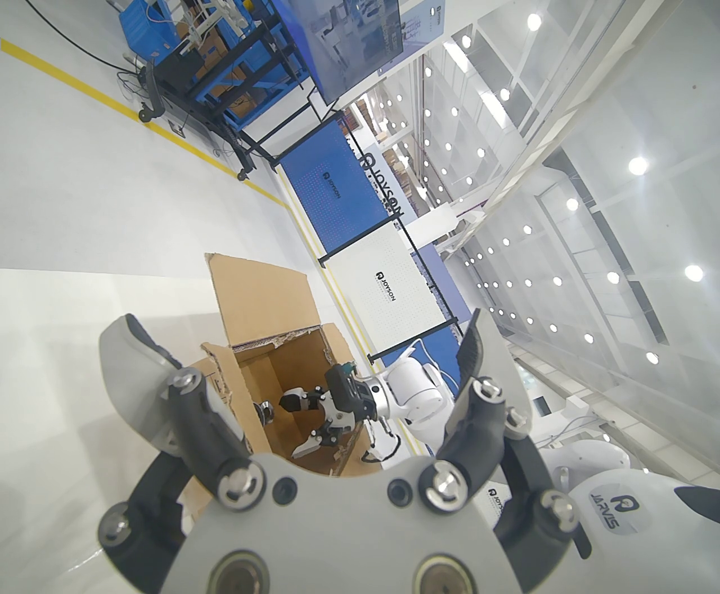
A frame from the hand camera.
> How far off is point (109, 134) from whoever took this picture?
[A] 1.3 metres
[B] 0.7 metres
[A] 1.3 metres
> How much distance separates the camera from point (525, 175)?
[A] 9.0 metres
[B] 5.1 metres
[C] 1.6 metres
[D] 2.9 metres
[B] 5.1 metres
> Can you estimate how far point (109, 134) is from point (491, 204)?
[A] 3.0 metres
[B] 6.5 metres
[B] 6.5 metres
